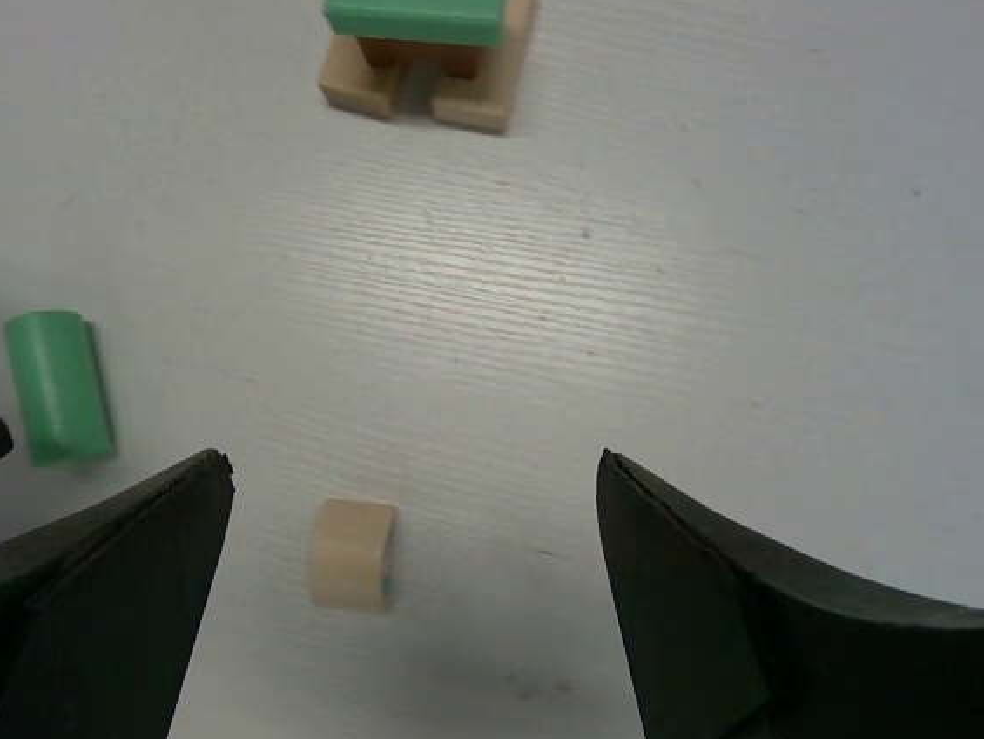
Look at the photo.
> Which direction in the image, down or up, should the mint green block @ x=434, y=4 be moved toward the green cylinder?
down
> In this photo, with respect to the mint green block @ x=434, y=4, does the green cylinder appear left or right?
left
